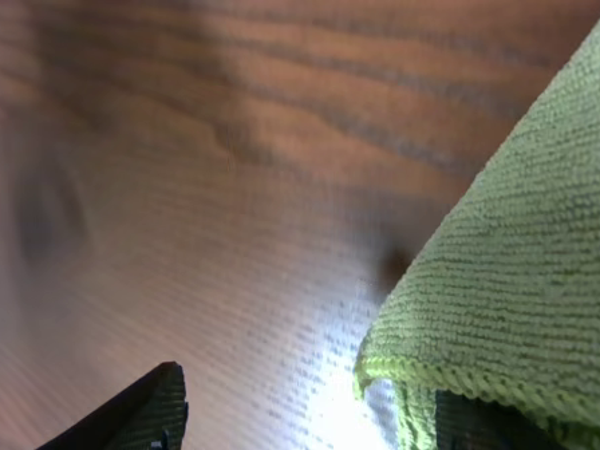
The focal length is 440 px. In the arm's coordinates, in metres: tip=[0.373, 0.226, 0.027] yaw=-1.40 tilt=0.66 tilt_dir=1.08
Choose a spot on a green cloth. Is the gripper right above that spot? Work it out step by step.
Green cloth: pixel (560, 314)
Going straight down, the gripper lands at: (348, 371)
Offset right in the picture: about 0.047 m
Offset up in the picture: about 0.022 m
Picture right, in the arm's axes = (cos(yaw), sin(yaw)) = (cos(-1.40), sin(-1.40)) = (0.170, -0.985)
Picture up, in the arm's axes = (-sin(yaw), cos(yaw)) = (0.985, 0.170)
Move = offset right * picture right + offset up * picture up = 0.047 * (0.170, -0.985) + 0.022 * (0.985, 0.170) = (0.030, -0.043) m
Target = tip + move = (0.373, 0.226) + (0.030, -0.043) = (0.403, 0.183) m
Length of the move = sqrt(0.030^2 + (-0.043)^2) = 0.052 m
Lined up (within 0.02 m)? 0.052 >= 0.02, so no
